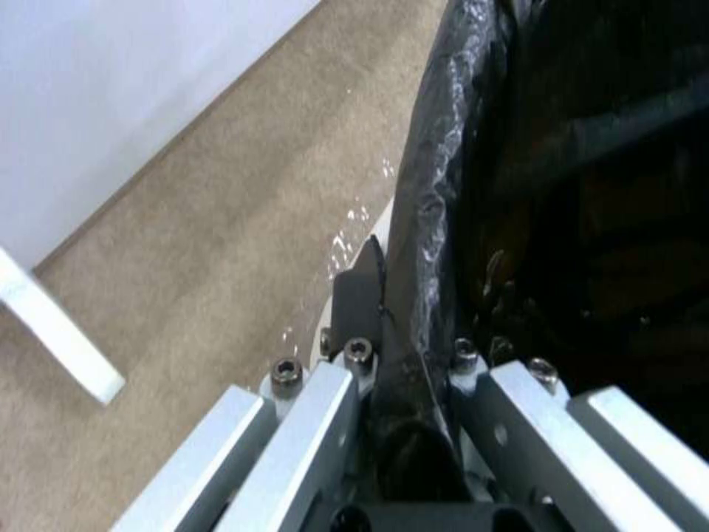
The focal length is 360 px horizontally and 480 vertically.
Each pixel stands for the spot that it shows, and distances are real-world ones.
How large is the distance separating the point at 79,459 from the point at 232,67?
38.7 cm

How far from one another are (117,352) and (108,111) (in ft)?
0.614

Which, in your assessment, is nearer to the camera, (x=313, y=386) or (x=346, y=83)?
(x=313, y=386)

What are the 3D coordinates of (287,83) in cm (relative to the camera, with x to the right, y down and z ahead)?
(-10.3, -21.2, 56.0)

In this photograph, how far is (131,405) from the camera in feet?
1.204

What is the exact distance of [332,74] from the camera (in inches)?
23.02

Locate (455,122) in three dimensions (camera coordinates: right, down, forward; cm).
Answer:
(3.2, -3.4, 11.2)

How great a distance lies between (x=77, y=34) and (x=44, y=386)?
255 mm

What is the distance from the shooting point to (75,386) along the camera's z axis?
0.362 m

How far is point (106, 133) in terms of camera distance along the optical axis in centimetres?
37.1

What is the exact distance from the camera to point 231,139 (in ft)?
1.654

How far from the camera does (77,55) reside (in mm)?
312

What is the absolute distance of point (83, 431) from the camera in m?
0.351

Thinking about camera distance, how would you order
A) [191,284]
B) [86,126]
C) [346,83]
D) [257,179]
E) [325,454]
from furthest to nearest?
[346,83]
[257,179]
[191,284]
[86,126]
[325,454]

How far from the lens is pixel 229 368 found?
39.9cm

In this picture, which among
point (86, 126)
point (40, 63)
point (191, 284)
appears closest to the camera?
point (40, 63)

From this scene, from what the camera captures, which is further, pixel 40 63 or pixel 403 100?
pixel 403 100

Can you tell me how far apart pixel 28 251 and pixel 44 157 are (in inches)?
3.15

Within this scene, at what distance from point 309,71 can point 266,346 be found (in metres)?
0.346

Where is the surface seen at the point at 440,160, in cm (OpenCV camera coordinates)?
(2.6, -2.4, 10.9)

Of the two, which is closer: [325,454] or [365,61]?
[325,454]

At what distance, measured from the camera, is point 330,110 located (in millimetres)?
559
